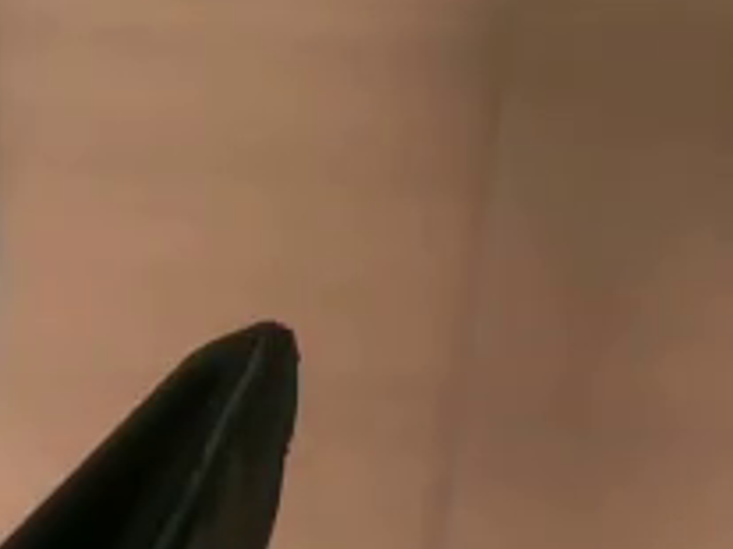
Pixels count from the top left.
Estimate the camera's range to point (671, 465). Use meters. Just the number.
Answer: 0.286
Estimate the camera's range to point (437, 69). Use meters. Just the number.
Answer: 0.329
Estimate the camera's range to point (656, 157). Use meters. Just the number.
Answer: 0.307
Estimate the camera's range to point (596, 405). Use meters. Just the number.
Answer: 0.295
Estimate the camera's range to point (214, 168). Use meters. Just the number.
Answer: 0.339
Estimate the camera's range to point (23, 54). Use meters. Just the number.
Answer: 0.363
